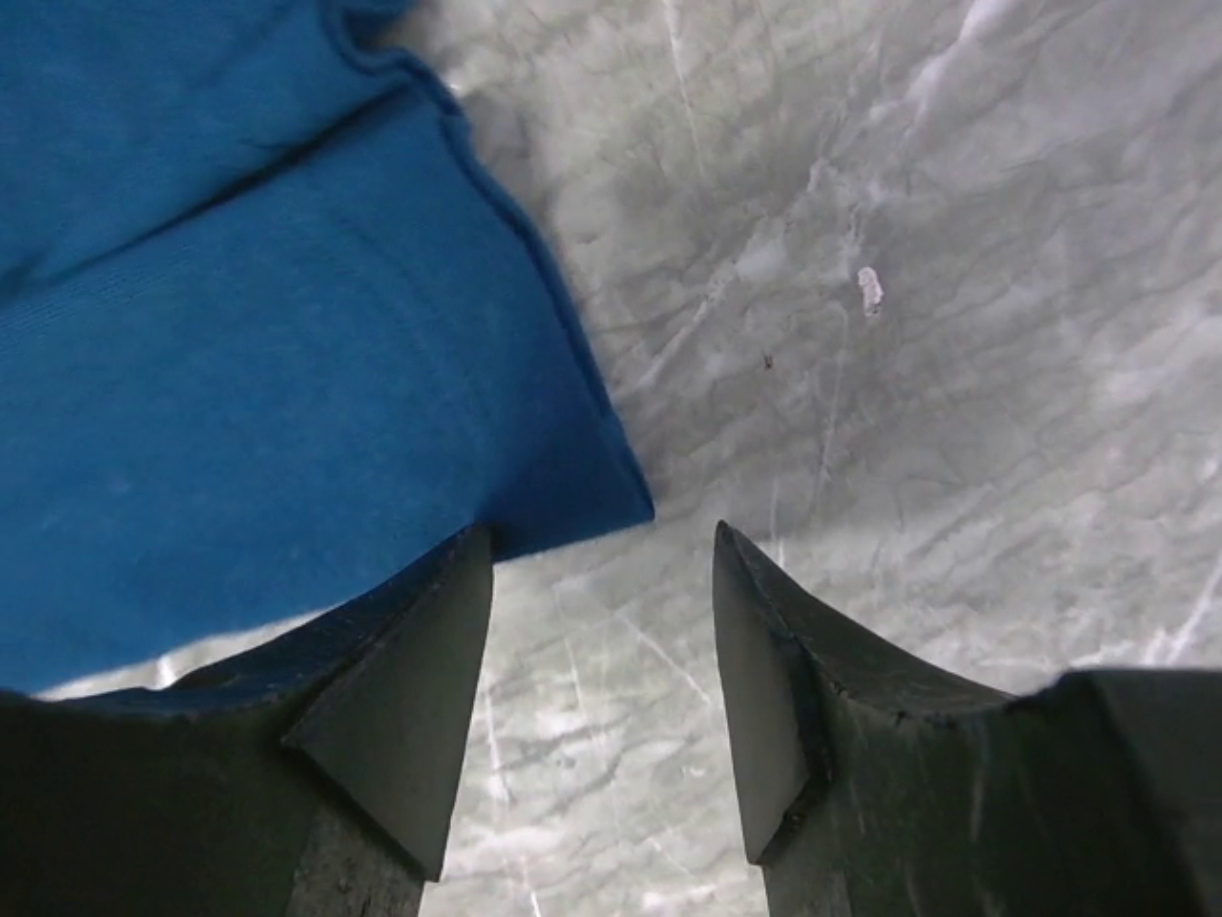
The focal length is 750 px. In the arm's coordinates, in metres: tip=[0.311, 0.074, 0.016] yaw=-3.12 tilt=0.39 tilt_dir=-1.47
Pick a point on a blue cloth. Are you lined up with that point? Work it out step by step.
Blue cloth: at (294, 352)
Spot straight below the gripper: (601, 535)
Gap right in the picture ≈ -0.053 m
Gap up in the picture ≈ 0.040 m
Picture right, in the arm's axes = (cos(yaw), sin(yaw)) = (cos(-3.12), sin(-3.12)) = (-1.000, -0.022)
Picture up, in the arm's axes = (-sin(yaw), cos(yaw)) = (0.022, -1.000)
Move = gap right × picture right + gap up × picture up = -0.053 × (-1.000, -0.022) + 0.040 × (0.022, -1.000) = (0.054, -0.039) m
Target = tip + move = (0.311, 0.074) + (0.054, -0.039) = (0.365, 0.035) m
Distance to move = √(0.054² + (-0.039)²) = 0.067 m
Lined up (within 0.02 m)? 0.067 ≥ 0.02, so no
